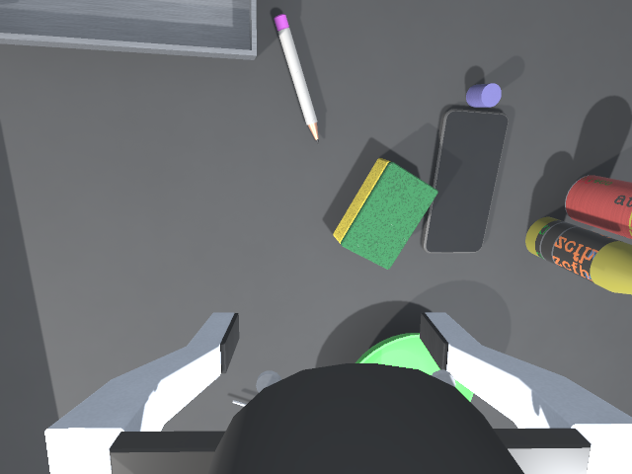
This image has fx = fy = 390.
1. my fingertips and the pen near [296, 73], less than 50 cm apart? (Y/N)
Y
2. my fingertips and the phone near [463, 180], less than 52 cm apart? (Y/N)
Y
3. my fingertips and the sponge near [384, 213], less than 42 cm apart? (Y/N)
Y
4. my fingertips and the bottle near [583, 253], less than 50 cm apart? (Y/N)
Y
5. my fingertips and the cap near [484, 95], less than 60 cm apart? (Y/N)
Y
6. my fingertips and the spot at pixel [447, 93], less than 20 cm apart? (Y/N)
N
